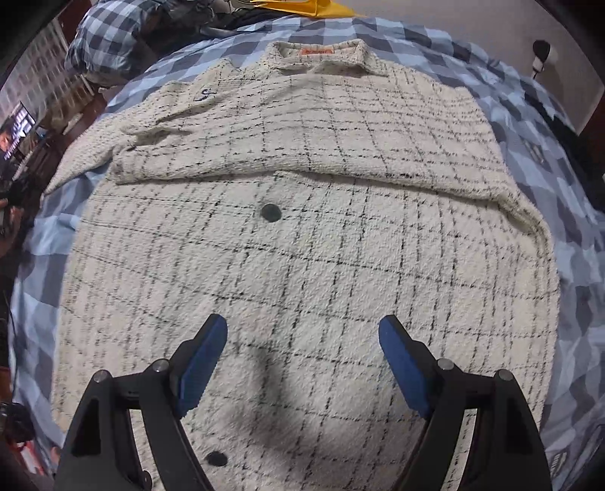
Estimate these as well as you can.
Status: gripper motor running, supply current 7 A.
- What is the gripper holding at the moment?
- Nothing, its fingers are open.
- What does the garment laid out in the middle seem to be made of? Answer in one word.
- Fabric
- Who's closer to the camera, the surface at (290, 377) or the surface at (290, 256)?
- the surface at (290, 377)
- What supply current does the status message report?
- The status message reports a supply current of 7 A.
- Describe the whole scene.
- A cream shirt with a dark grid pattern is spread out on a blue and grey checked bed cover, with its upper part folded over. Two dark gripper fingers with blue pads reach in from the bottom of the view. Something yellow lies at the top, and there is some clutter along the left side.
